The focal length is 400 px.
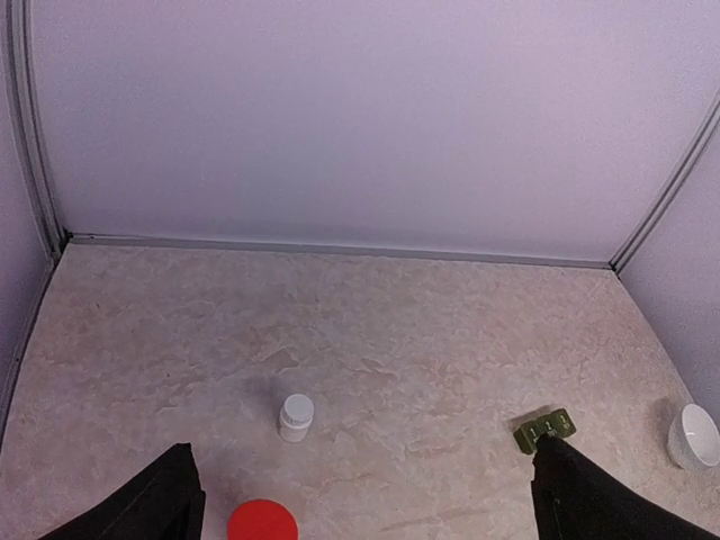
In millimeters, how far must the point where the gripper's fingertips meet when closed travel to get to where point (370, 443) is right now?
348

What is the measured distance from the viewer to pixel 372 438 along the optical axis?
0.418 m

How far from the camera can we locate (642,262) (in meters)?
0.812

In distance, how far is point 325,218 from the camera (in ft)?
2.042

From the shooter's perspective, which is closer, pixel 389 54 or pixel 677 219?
pixel 389 54

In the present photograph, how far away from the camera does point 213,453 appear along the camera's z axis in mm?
358

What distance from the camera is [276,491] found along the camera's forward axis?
1.144 ft

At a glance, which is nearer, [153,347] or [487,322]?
[153,347]

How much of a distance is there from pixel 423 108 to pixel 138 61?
381mm

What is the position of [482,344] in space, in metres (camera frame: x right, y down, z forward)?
(0.177, 0.109, 0.560)

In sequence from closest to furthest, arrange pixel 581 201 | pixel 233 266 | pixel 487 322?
1. pixel 233 266
2. pixel 487 322
3. pixel 581 201

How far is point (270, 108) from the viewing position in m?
0.474

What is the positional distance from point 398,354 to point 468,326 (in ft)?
0.436

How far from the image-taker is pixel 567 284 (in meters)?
0.732

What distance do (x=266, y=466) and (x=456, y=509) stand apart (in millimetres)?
210

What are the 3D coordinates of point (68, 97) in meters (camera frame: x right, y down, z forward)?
(-0.381, -0.225, 0.384)

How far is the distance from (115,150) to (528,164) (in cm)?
64.0

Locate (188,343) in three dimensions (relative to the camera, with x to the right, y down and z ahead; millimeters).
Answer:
(-208, 88, 444)

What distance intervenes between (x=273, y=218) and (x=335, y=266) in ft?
0.396

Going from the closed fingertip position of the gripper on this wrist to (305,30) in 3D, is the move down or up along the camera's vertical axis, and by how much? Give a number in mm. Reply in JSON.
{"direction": "up", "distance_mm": 335}

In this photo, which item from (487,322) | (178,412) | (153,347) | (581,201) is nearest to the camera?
(178,412)

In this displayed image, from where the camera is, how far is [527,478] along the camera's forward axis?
1.358ft

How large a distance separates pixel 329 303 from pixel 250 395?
0.583 ft

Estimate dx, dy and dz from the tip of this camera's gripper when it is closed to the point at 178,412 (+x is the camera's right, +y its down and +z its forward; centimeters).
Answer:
(-19.9, 10.2, 28.5)

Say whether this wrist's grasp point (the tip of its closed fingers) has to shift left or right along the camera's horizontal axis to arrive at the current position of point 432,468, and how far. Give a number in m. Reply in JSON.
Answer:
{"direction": "right", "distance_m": 0.079}

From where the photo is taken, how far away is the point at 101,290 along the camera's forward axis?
0.457m

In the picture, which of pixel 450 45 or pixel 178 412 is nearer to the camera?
pixel 178 412
